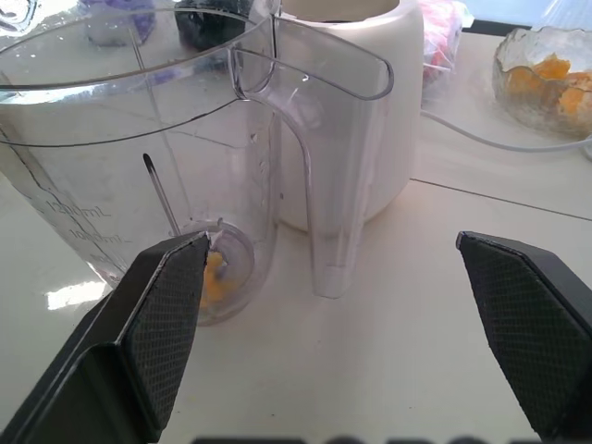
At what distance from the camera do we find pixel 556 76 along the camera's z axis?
1.241 feet

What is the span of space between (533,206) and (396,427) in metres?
0.217

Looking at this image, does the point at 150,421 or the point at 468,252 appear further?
the point at 468,252

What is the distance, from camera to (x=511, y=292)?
0.077 meters

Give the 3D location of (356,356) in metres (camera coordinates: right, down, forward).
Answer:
(0.039, 0.080, 0.218)

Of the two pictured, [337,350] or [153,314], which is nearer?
[153,314]

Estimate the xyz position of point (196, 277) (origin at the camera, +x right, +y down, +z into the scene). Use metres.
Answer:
(-0.023, 0.013, 0.089)

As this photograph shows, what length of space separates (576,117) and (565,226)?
14.9 cm

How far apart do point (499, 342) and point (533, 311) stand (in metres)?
0.015

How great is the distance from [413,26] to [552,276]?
188mm

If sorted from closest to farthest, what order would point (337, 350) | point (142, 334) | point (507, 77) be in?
point (142, 334), point (337, 350), point (507, 77)

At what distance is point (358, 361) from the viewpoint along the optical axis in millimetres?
216

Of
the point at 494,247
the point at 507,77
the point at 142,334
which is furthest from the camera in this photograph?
the point at 507,77

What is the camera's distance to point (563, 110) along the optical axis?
35.5cm

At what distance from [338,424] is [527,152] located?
1.003ft

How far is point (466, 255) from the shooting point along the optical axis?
3.83 inches

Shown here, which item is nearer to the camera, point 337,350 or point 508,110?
point 337,350

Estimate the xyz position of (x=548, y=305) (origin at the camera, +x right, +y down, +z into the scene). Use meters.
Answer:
(0.047, 0.015, 0.066)

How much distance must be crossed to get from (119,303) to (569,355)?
0.078 m

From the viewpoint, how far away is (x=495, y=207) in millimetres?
298

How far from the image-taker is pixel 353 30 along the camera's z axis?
0.571 feet

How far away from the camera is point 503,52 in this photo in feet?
1.361

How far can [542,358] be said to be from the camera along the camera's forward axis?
0.067 m
